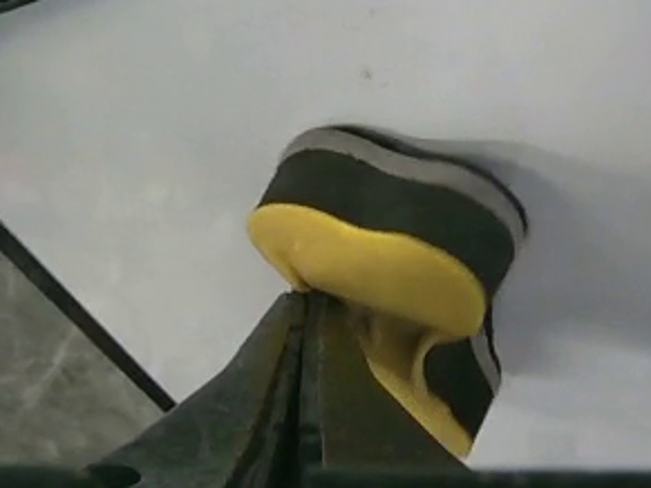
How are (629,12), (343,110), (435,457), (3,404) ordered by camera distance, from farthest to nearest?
(3,404)
(343,110)
(629,12)
(435,457)

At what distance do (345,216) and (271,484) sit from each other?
6.2 cm

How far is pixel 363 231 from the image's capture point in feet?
0.42

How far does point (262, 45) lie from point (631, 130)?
5.7 centimetres

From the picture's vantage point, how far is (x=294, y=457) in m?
0.09

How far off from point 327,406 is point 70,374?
0.29 metres

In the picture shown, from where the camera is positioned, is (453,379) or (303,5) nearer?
(303,5)

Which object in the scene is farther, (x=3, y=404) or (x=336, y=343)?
(x=3, y=404)

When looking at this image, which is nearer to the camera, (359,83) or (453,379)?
(359,83)

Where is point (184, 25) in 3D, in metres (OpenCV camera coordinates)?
(-0.021, -0.033, 0.131)

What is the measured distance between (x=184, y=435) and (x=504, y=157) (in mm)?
74

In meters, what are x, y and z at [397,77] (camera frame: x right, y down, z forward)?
(0.011, -0.025, 0.131)

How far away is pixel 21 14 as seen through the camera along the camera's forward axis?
5.21 inches

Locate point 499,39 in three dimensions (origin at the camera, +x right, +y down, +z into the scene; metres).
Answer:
(0.025, -0.029, 0.123)

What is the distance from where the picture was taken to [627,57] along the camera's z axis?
12.1cm

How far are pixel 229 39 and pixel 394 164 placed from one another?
0.03 meters

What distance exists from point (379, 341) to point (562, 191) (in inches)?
1.51

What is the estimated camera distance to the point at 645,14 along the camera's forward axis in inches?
4.64

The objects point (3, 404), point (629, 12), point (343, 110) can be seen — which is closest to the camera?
point (629, 12)

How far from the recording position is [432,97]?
0.435 ft

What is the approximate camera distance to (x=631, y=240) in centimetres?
14.4

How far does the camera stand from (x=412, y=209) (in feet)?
0.43

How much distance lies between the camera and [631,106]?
127 millimetres
